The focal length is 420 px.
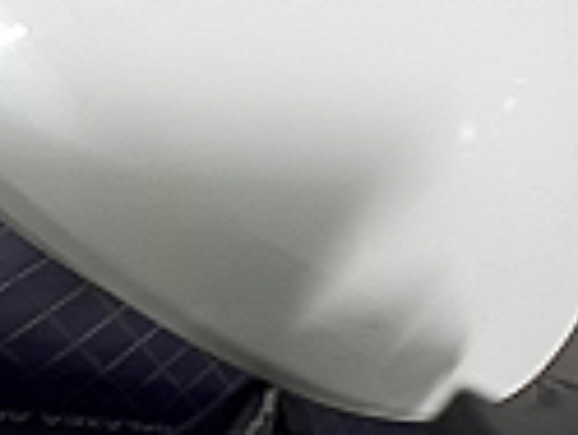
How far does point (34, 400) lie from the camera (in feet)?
1.648

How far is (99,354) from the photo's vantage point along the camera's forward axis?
1.776 feet

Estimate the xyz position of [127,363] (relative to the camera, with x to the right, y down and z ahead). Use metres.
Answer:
(-0.213, 0.193, 0.560)

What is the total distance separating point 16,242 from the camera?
1.607 feet

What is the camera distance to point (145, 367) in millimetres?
573

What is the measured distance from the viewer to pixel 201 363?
618mm

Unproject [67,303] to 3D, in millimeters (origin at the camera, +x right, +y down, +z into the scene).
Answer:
(-267, 104, 520)

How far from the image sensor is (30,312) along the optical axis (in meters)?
0.499

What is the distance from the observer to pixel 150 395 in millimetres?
578

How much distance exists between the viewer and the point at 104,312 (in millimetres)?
544

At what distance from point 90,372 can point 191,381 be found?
0.455ft

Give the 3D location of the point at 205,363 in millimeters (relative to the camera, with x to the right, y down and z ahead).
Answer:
(-123, 217, 622)

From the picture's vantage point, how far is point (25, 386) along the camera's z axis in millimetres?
498
